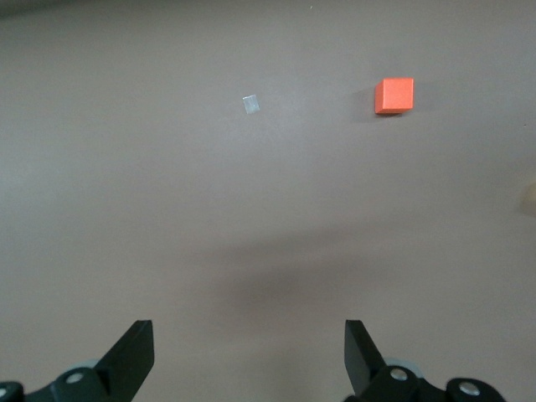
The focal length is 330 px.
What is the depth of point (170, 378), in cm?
65.8
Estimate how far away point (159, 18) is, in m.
0.571
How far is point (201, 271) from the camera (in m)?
0.626
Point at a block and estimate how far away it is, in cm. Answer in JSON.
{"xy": [394, 91], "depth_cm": 52.6}
